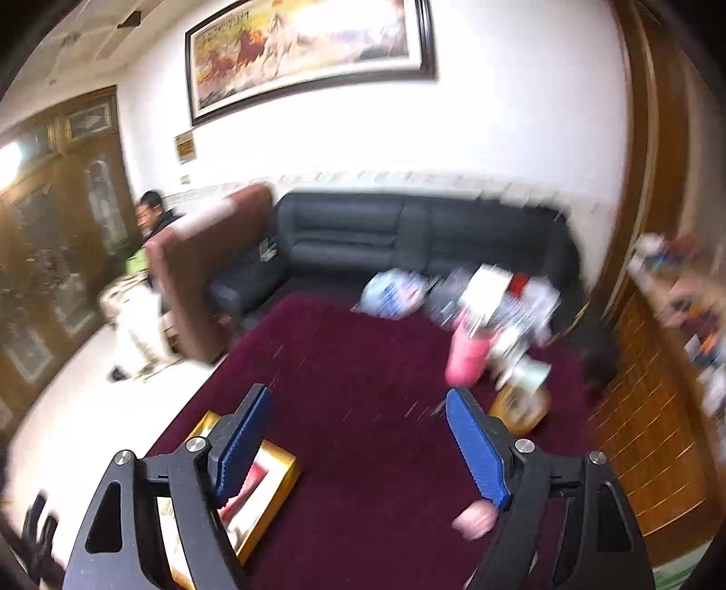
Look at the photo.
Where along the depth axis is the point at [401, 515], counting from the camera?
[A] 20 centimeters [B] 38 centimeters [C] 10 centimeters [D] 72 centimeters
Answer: [B] 38 centimeters
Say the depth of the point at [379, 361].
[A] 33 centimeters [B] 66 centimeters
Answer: [B] 66 centimeters
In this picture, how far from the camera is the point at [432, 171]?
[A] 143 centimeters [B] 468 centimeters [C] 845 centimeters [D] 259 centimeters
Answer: [A] 143 centimeters
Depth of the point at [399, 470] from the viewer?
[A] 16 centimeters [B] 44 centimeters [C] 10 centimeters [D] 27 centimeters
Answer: [B] 44 centimeters
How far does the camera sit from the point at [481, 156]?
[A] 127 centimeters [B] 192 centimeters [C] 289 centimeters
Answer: [A] 127 centimeters
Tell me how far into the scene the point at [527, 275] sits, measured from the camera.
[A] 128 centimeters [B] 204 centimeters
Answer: [A] 128 centimeters
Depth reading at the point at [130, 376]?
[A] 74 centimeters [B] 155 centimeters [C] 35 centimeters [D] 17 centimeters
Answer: [B] 155 centimeters
